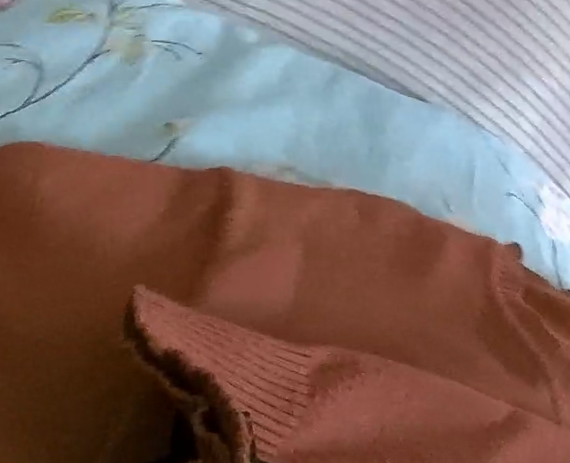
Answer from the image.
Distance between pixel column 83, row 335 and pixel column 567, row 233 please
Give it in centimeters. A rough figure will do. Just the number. 36
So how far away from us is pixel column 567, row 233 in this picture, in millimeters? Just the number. 344
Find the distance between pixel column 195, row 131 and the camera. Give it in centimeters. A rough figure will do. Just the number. 23
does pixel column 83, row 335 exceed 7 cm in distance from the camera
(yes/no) Yes.
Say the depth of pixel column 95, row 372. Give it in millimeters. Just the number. 127
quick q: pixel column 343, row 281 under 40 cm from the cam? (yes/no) Yes.
